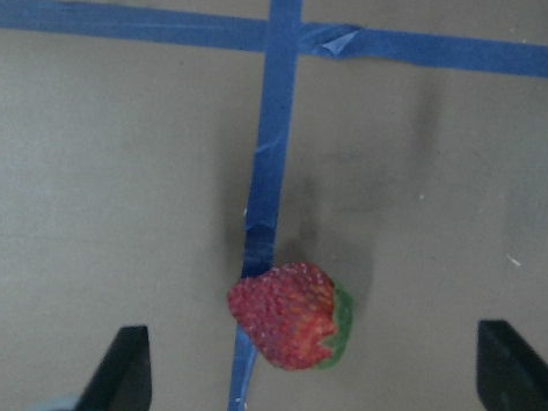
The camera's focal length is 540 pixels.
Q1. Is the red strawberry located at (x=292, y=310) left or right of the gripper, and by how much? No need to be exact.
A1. left: 5 mm

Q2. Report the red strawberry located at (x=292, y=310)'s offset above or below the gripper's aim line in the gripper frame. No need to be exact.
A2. up: 7 mm

